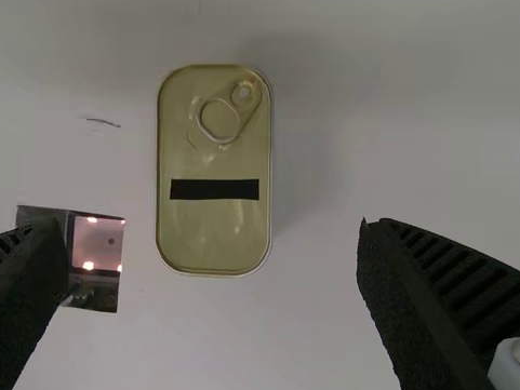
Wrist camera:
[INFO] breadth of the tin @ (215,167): 0.055 metres
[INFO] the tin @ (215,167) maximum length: 0.100 metres
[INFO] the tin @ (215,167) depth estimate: 0.204 metres
